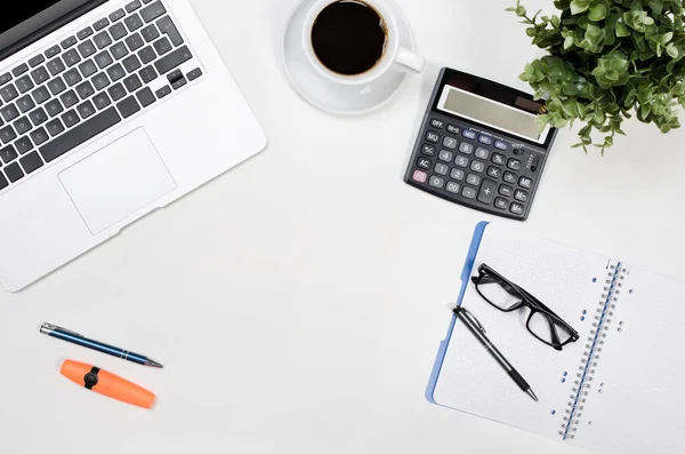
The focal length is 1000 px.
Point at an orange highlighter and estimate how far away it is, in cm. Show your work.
Position in the image: (106, 383)
Opposite edges: (62, 366), (153, 403)
Size in pixels = sqrt((153 - 62)**2 + (403 - 366)**2) = 98 px
Physical size ~ 10.8 cm
Depth = focal length * physical size / size in pixels = 1000 * 10.8 / 98 = 110.2 cm
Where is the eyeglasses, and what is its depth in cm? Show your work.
Position in the image: (522, 300)
Opposite edges: (478, 275), (574, 341)
Size in pixels = sqrt((574 - 478)**2 + (341 - 275)**2) = 116 px
Physical size ~ 13.0 cm
Depth = focal length * physical size / size in pixels = 1000 * 13.0 / 116 = 112.1 cm
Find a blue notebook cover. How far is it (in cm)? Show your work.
Position in the image: (462, 292)
Opposite edges: (428, 399), (483, 221)
Size in pixels = sqrt((483 - 428)**2 + (399 - 221)**2) = 186 px
Physical size ~ 20.8 cm
Depth = focal length * physical size / size in pixels = 1000 * 20.8 / 186 = 111.8 cm
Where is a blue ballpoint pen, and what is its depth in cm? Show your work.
Position in the image: (96, 345)
Opposite edges: (40, 327), (163, 366)
Size in pixels = sqrt((163 - 40)**2 + (366 - 327)**2) = 129 px
Physical size ~ 14.2 cm
Depth = focal length * physical size / size in pixels = 1000 * 14.2 / 129 = 110.1 cm
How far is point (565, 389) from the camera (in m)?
1.12
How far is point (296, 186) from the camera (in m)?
1.10
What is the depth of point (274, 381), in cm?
111.3
